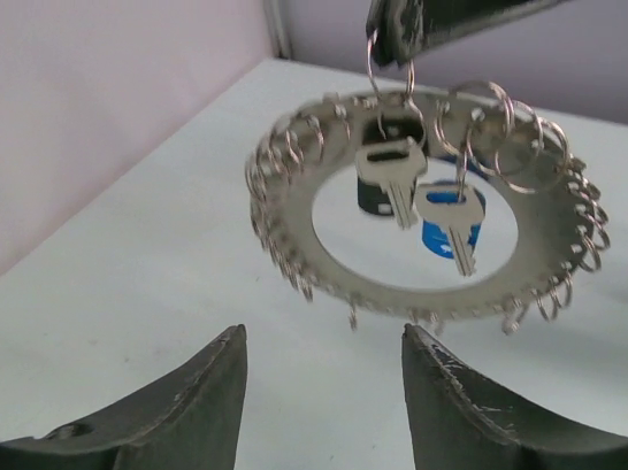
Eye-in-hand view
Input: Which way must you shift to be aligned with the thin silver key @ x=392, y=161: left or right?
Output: right
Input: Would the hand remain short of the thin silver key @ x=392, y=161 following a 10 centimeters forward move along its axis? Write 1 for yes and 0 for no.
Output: 0
